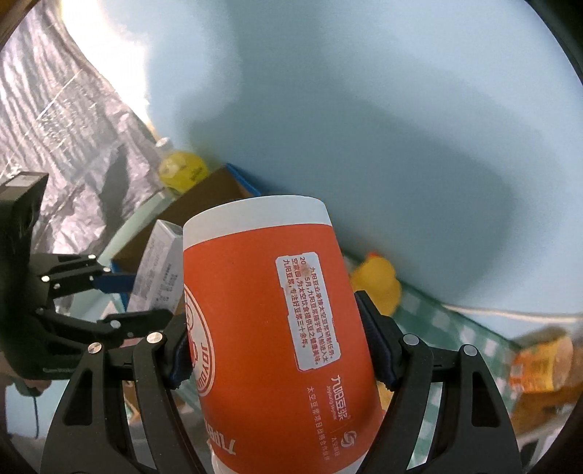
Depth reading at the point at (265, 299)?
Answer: 6.7 centimetres.
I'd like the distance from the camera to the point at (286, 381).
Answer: 5.8 centimetres.
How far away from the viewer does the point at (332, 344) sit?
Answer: 6.6 centimetres.
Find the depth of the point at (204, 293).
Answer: 7.1 centimetres.
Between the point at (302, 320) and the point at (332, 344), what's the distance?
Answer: 1.3 centimetres.
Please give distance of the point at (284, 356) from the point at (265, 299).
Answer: 1.9 centimetres.
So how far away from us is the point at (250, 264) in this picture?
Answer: 7.0 centimetres.
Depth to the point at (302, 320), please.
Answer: 6.6 centimetres.
